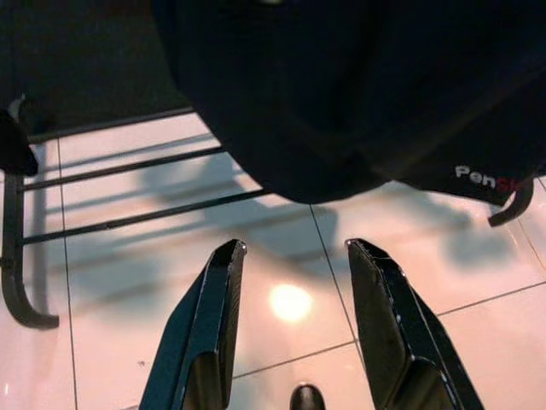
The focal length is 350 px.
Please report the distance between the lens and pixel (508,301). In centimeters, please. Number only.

78.2

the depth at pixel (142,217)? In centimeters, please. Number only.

72.0

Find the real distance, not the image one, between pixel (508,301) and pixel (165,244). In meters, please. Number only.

0.811

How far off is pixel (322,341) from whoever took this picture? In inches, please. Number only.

29.3

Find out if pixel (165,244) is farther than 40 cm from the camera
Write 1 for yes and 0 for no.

1

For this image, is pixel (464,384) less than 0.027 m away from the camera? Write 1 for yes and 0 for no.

0

